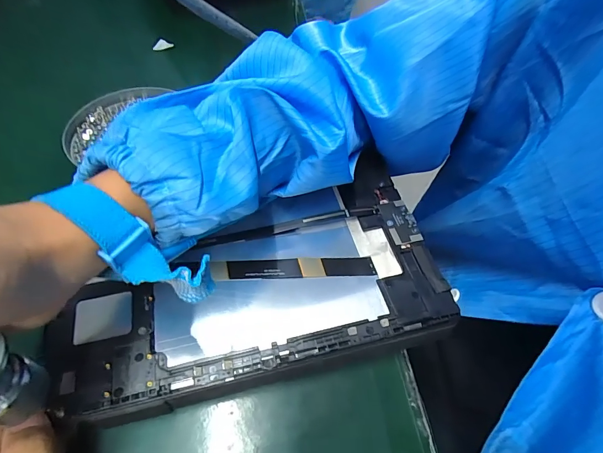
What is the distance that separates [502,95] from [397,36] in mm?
83

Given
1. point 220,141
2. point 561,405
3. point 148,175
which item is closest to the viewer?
point 148,175

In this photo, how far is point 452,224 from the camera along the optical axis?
30.7 centimetres

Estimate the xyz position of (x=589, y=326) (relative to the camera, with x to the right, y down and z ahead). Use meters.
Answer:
(0.165, 0.057, 0.208)

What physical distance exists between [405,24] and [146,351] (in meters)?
0.25

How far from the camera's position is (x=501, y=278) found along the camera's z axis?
28.5 centimetres

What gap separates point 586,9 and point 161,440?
0.32m

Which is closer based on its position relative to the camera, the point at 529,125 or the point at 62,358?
the point at 62,358

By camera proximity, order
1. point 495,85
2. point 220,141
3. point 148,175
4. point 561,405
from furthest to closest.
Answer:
point 495,85 → point 561,405 → point 220,141 → point 148,175

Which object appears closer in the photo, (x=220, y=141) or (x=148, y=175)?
(x=148, y=175)

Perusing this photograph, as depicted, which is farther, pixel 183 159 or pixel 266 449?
pixel 266 449

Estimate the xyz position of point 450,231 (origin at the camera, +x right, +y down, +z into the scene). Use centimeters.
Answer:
(13.0, 0.4, 31.8)

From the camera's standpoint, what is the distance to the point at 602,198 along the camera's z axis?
0.19 metres

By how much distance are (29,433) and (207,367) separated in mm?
80

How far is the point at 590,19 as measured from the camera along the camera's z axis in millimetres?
193

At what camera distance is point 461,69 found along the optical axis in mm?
222

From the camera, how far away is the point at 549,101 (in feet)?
0.76

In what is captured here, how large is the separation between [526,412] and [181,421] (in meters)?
0.22

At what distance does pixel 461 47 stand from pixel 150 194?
193 millimetres

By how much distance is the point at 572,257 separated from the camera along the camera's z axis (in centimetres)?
21.4

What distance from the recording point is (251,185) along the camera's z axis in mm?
197

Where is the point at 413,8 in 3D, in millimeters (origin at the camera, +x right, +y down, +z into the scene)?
(70, -135, 227)

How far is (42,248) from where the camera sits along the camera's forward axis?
0.448 ft
